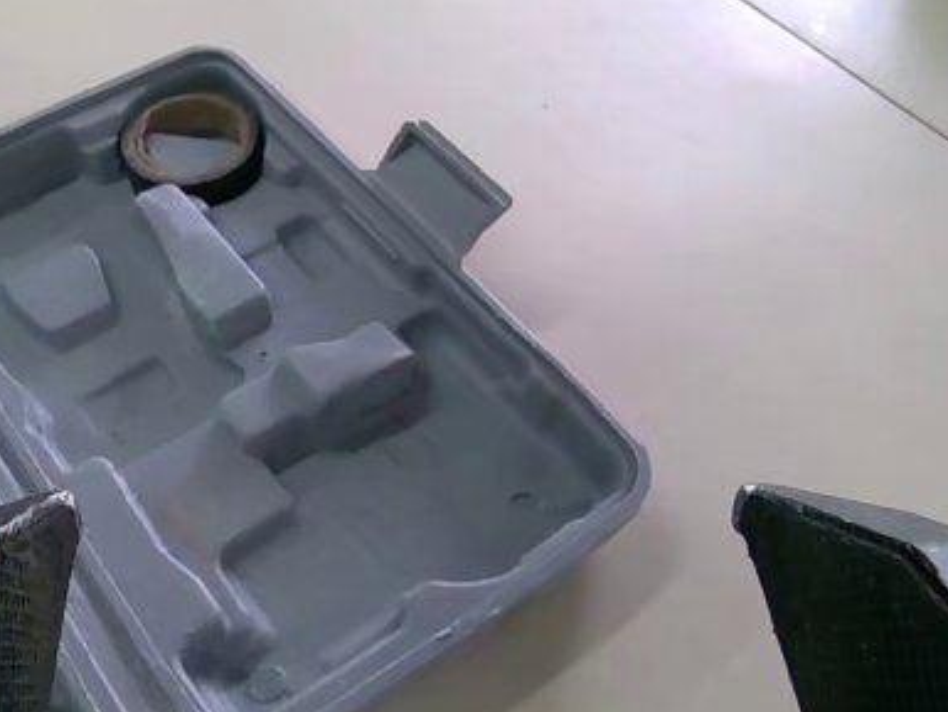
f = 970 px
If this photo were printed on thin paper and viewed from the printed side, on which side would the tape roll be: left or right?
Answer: Left.
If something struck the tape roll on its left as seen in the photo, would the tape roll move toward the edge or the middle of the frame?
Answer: The middle.
